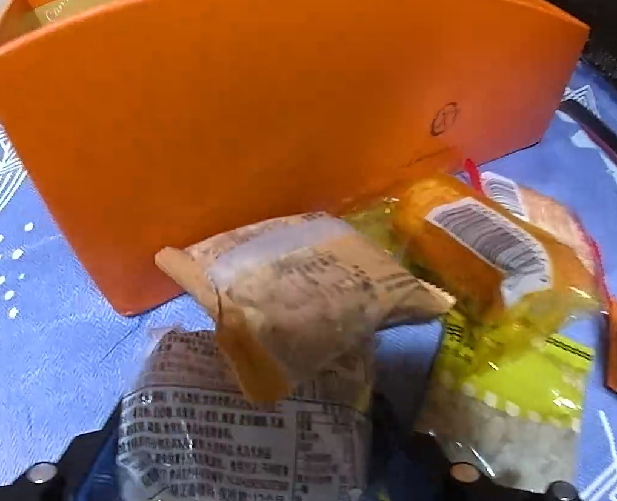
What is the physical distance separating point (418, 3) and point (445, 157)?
0.099 metres

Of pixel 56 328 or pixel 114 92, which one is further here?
pixel 56 328

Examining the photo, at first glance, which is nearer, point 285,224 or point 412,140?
point 285,224

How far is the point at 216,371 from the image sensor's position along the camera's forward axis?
91 mm

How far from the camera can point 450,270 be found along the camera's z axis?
0.128 metres

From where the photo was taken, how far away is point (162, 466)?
74mm

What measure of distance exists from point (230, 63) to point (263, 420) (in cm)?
9.0

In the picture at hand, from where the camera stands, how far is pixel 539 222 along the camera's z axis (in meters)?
0.178

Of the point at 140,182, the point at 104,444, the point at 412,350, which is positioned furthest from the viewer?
the point at 412,350

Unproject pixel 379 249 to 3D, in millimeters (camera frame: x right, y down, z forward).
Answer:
(23, -1, 121)

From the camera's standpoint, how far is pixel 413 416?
0.412ft

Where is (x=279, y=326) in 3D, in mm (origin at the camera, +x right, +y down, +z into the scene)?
(-7, 19, 92)

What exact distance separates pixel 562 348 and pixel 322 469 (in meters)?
0.126

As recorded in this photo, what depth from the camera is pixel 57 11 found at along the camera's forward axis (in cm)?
18.0

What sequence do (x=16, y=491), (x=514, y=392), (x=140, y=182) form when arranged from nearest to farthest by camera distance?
(x=16, y=491), (x=140, y=182), (x=514, y=392)

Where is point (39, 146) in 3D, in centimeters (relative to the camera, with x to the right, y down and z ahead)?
(-6.2, -2.7, 7.0)

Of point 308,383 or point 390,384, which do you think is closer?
point 308,383

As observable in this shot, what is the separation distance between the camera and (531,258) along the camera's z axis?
11.0 centimetres

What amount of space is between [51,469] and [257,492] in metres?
0.051

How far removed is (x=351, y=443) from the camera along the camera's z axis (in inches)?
3.40

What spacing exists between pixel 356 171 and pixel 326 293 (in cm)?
6.9

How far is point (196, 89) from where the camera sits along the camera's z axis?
0.281 ft

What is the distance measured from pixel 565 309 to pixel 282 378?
11.1cm
